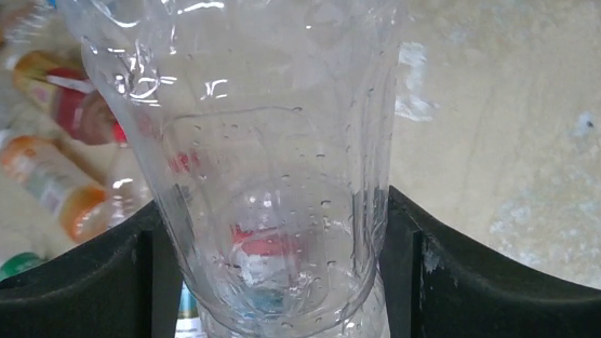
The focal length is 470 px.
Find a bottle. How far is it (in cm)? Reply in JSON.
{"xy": [68, 192], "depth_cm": 50.5}
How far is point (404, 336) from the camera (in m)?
0.11
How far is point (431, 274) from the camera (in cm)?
8.7
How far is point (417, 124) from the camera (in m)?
0.35
